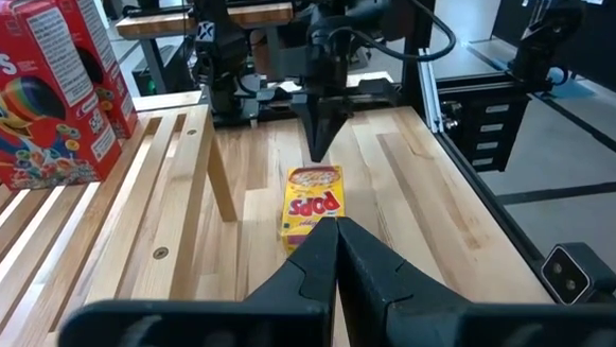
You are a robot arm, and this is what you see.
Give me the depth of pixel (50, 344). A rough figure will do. ~16 cm
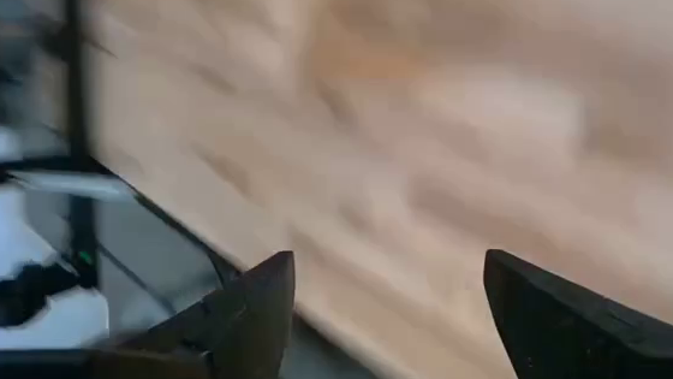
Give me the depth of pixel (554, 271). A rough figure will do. ~29 cm
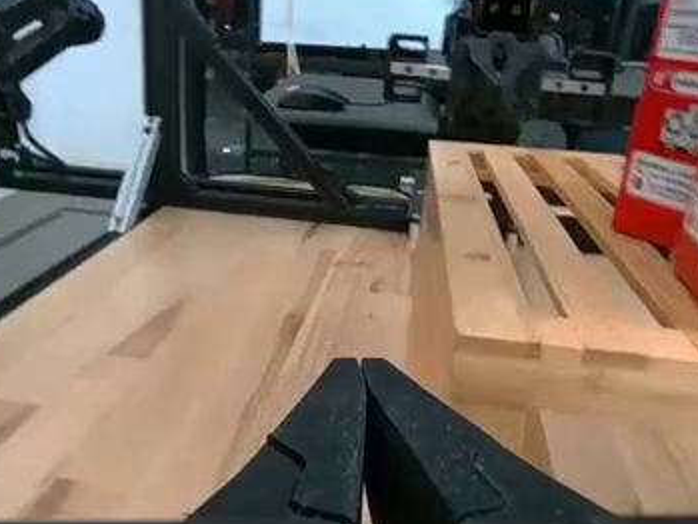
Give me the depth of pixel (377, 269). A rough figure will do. ~65 cm
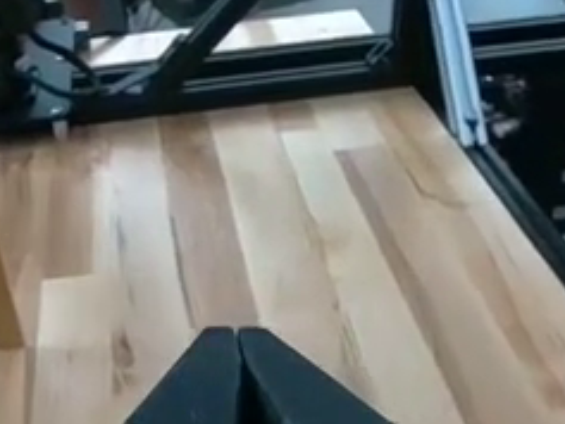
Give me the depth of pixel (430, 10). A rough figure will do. ~65 cm
